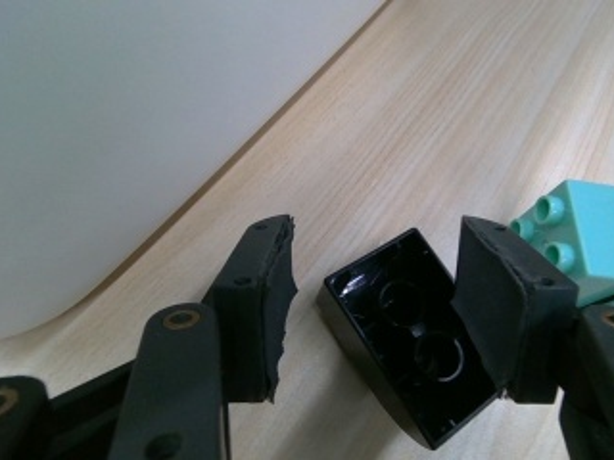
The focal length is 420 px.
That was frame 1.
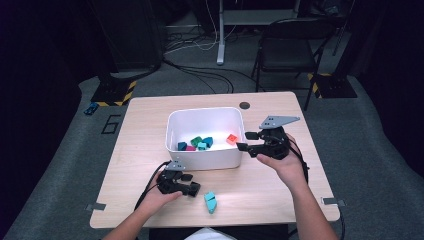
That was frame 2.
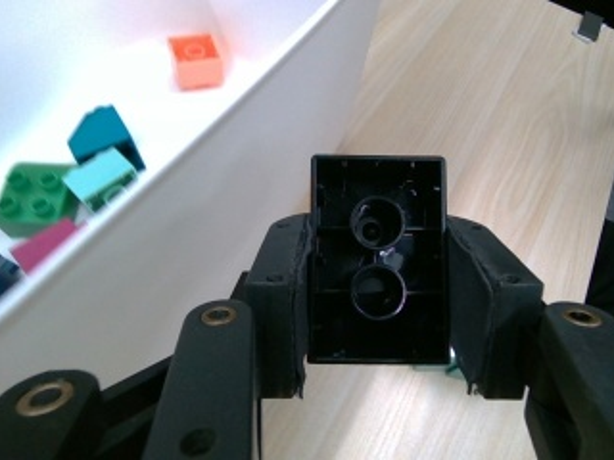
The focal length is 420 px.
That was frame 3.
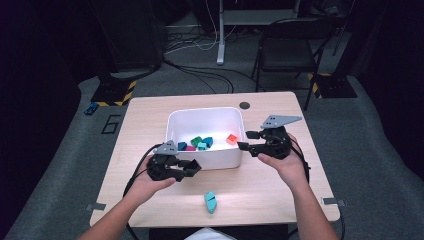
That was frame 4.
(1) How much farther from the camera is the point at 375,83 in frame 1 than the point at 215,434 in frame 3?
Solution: 12.5 centimetres
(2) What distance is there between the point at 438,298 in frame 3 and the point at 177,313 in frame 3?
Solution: 10.8 centimetres
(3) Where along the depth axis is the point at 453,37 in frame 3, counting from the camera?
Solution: 37.8 centimetres
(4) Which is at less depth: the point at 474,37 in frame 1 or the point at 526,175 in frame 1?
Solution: the point at 526,175 in frame 1
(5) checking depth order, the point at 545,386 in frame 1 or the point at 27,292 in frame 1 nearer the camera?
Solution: the point at 545,386 in frame 1
